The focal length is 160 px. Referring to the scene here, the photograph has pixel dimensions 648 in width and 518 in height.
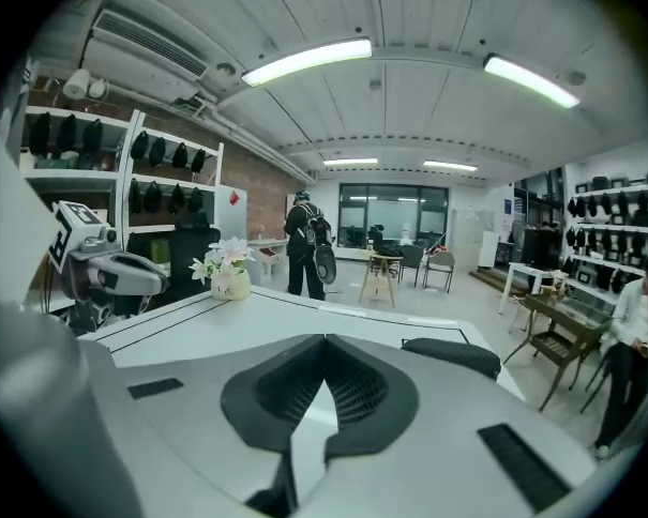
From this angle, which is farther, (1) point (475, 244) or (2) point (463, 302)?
(1) point (475, 244)

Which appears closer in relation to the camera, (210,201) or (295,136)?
(210,201)

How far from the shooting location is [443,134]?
1998 mm

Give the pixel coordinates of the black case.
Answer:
(453,354)

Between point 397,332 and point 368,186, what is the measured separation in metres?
4.965

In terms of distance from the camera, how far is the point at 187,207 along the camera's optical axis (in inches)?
48.96

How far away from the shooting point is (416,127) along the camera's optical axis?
6.724 feet

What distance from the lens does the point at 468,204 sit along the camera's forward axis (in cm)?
359.9

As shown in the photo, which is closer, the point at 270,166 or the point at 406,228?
the point at 270,166

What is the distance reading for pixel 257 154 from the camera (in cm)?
269.3

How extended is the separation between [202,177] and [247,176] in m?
1.320

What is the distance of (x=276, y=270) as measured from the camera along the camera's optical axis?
10.979 ft

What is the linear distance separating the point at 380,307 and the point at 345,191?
12.660ft

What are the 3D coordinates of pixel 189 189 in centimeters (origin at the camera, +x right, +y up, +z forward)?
(-130.1, 64.9, 121.4)

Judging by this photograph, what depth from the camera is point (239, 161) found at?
2.435m

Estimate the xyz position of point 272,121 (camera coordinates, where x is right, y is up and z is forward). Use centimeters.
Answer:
(-92.8, 241.3, 223.7)

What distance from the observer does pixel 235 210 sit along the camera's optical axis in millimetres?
1914

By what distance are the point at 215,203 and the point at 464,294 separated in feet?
13.632
